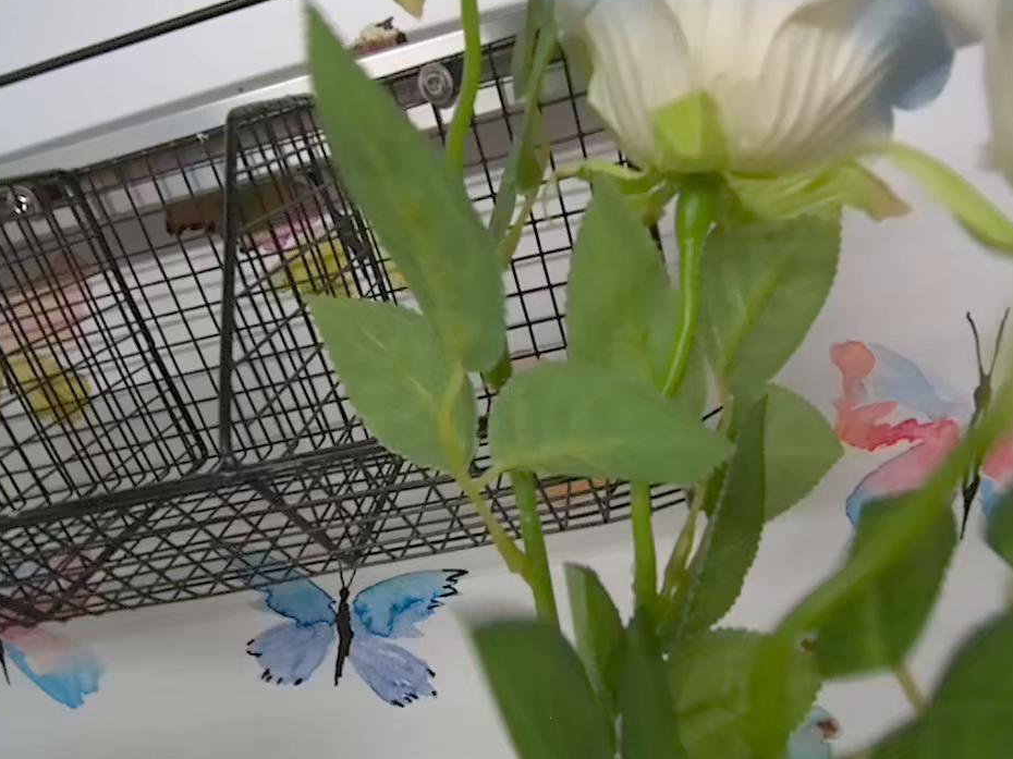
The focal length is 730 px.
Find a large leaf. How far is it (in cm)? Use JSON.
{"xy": [411, 390], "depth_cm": 15.5}
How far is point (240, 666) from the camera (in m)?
0.425
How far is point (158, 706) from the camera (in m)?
0.440
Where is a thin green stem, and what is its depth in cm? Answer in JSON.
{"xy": [520, 477], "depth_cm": 15.5}
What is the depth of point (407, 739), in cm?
43.2
